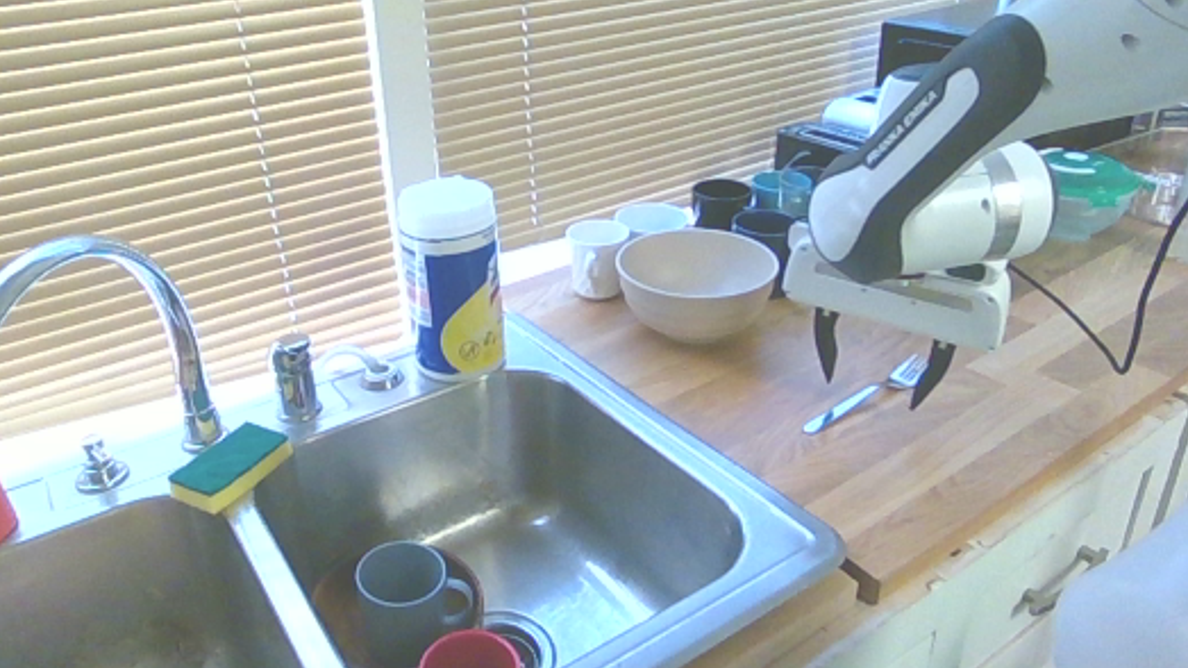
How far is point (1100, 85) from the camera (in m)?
0.49
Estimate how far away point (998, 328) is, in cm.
78.6
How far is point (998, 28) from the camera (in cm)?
52.2
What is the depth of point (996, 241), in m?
0.66
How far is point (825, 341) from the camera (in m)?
0.91
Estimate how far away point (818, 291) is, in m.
0.88
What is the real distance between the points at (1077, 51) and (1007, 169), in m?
0.18
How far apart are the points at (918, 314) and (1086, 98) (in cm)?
36.2
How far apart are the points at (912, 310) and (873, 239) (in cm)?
22.6
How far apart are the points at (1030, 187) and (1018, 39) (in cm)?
18.6
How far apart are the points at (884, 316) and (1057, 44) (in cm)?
39.7
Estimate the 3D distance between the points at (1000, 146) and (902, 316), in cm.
32.3
